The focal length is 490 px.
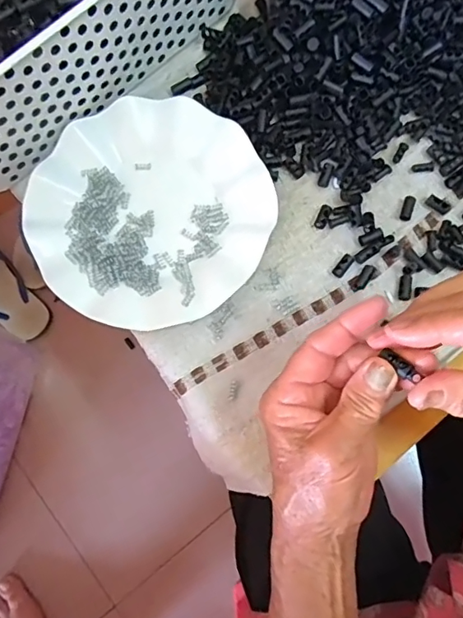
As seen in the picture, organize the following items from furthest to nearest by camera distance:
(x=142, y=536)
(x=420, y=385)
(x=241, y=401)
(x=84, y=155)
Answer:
(x=142, y=536) > (x=84, y=155) > (x=241, y=401) > (x=420, y=385)

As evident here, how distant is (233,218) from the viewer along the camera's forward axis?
382mm

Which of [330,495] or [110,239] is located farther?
[110,239]

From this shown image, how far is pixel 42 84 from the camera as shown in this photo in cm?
33.8

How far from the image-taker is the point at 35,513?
0.81m

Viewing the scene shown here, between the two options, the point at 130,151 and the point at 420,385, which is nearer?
the point at 420,385

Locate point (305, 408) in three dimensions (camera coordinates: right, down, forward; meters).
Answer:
(0.042, 0.057, 0.280)

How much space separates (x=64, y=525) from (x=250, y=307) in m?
0.63

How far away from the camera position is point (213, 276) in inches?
14.49

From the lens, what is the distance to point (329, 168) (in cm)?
39.4

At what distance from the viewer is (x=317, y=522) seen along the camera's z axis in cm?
26.8

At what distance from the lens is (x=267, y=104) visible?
390 millimetres

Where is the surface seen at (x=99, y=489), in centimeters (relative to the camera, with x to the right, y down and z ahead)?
(-22.7, 30.8, 83.6)

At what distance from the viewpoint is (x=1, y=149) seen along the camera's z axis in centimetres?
35.8

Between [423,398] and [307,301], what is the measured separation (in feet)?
0.48

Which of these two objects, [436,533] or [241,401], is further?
[436,533]

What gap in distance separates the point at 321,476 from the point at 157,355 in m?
0.16

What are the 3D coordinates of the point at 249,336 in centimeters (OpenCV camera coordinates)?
(1.4, 2.1, 37.3)

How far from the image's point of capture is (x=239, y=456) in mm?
355

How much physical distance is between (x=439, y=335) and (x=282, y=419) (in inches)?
3.86

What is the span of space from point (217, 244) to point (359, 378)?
0.534 feet

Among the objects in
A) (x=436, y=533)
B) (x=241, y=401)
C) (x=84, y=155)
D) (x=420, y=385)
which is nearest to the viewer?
(x=420, y=385)

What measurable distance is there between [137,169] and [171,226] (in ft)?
0.19
